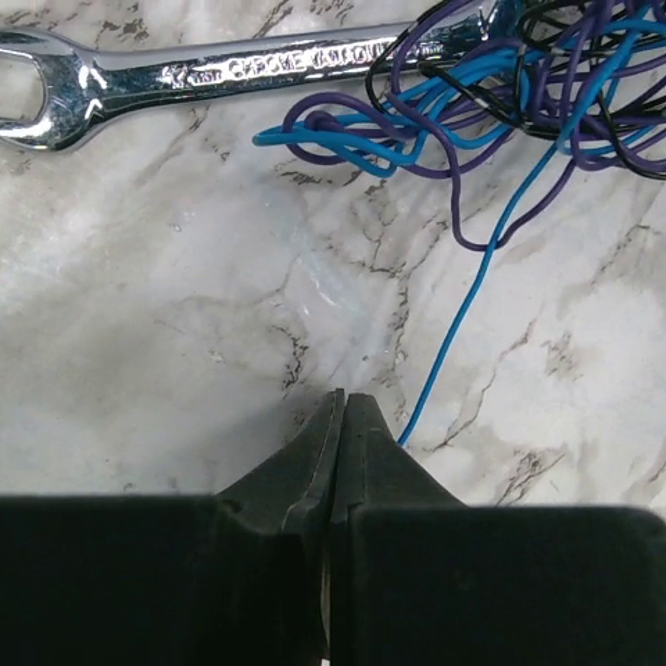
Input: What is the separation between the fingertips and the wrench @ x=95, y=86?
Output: 98 mm
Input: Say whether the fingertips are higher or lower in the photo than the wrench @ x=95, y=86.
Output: lower
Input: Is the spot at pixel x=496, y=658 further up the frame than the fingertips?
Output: no
